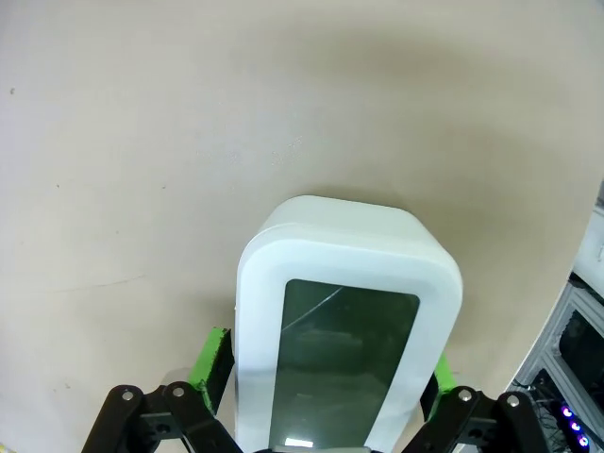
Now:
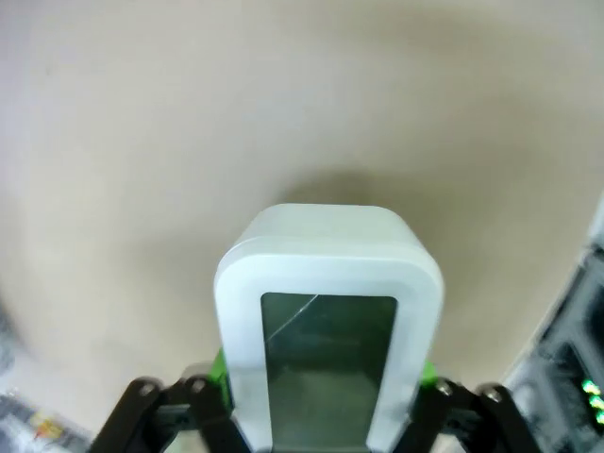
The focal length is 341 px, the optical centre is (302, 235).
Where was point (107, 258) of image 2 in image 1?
[58, 305]
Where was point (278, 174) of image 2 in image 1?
[232, 226]
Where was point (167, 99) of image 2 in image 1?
[114, 140]
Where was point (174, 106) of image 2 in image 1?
[121, 148]
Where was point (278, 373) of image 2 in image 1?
moved
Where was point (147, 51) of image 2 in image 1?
[96, 86]
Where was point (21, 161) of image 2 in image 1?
out of view
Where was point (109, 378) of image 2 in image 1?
[69, 424]
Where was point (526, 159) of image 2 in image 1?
[504, 206]
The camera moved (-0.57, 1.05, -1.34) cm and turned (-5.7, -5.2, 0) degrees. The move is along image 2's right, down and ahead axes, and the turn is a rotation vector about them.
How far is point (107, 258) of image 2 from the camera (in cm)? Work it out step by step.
In image 1: (58, 305)
Lens distortion: too large to triangulate
Depth by eye: about 19.8 cm
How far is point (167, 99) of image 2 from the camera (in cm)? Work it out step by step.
In image 1: (114, 140)
Lens distortion: too large to triangulate
Depth by eye: about 14.3 cm
